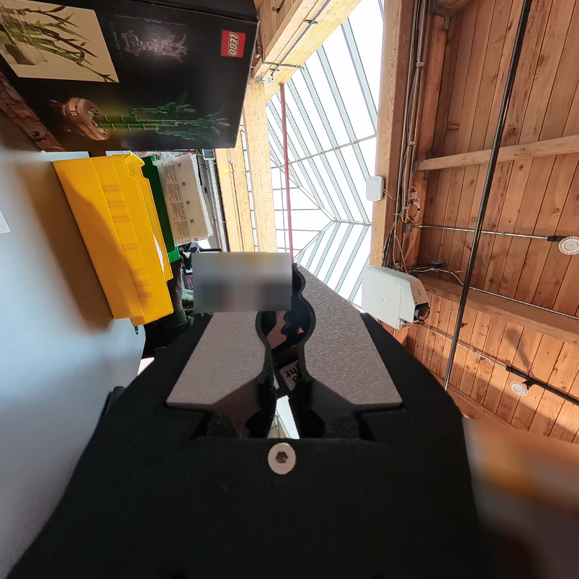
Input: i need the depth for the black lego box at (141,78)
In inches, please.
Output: 10.4
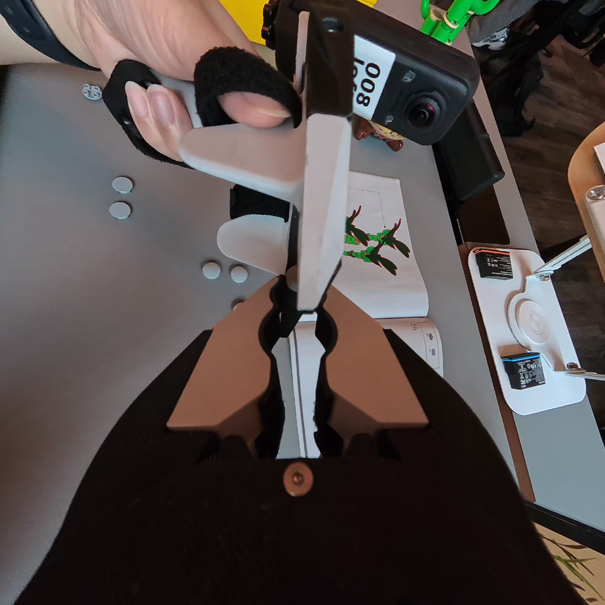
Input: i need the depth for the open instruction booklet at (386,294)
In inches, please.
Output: 11.5
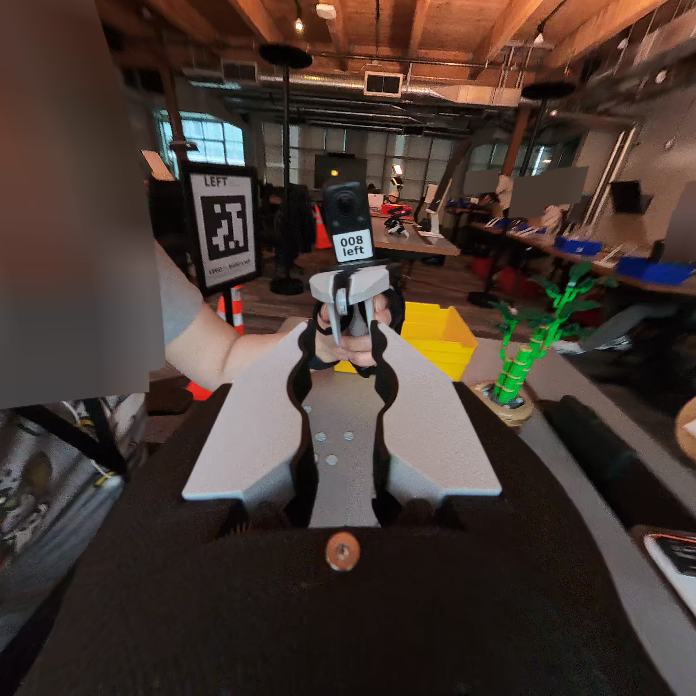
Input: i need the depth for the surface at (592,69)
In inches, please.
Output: 190.7
